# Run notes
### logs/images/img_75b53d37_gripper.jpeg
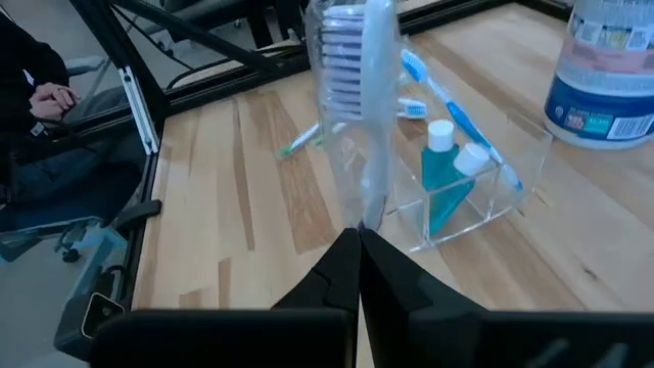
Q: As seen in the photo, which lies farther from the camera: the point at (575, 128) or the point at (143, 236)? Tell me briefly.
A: Probably the point at (143, 236).
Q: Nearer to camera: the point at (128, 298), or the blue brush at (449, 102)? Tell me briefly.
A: That would be the blue brush at (449, 102).
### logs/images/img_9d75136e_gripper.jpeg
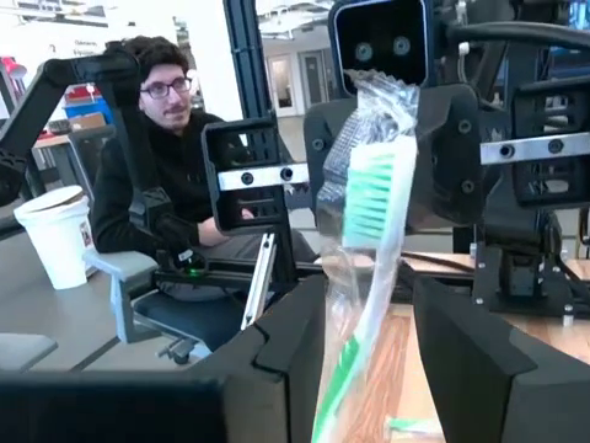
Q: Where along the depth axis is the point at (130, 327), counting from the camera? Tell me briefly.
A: 53.0 inches.
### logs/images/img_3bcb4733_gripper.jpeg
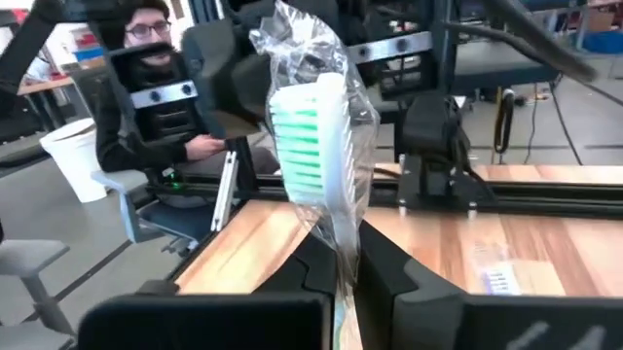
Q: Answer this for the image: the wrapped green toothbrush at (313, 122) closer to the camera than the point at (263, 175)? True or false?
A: true
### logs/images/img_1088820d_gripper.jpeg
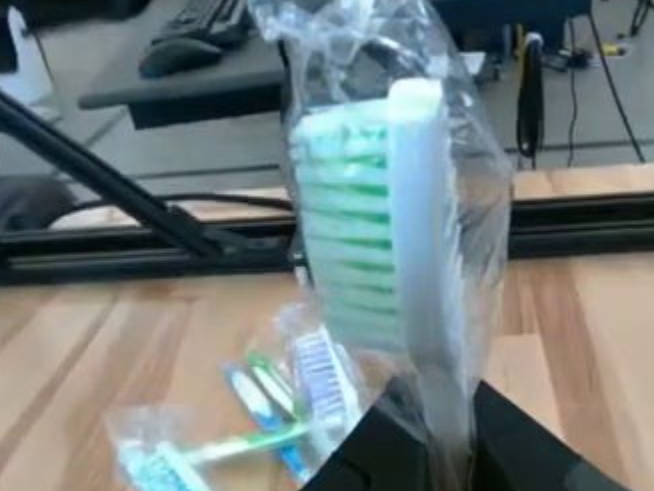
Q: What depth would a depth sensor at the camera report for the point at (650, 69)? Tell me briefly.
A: 143.5 inches or so.
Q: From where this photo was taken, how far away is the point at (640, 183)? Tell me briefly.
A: Depth: 24.6 inches.
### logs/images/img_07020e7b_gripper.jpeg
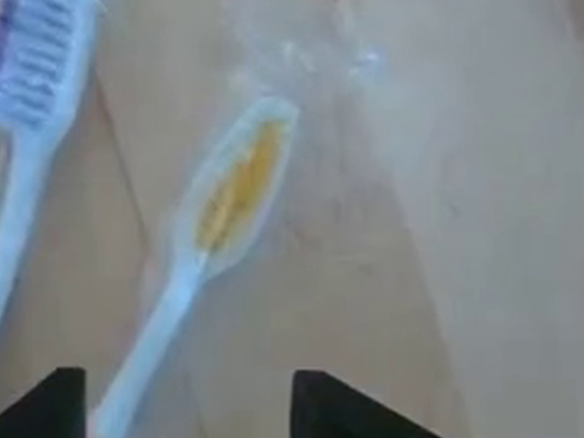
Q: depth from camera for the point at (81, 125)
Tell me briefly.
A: Depth: 5.4 inches.
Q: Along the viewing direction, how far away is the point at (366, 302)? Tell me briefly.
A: It's about 5.6 inches away.
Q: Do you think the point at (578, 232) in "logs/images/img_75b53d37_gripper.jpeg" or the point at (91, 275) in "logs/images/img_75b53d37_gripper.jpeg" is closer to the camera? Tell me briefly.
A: The point at (578, 232) in "logs/images/img_75b53d37_gripper.jpeg", I think.
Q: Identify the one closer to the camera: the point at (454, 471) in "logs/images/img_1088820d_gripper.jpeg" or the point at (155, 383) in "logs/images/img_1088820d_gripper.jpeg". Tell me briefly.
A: The point at (454, 471) in "logs/images/img_1088820d_gripper.jpeg" sits closer.
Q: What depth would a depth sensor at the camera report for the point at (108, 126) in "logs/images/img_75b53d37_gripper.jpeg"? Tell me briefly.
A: I'd say 24.2 inches.
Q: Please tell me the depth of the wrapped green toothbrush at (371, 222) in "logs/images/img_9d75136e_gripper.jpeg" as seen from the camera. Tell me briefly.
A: It's roughly 4.1 inches from the lens.
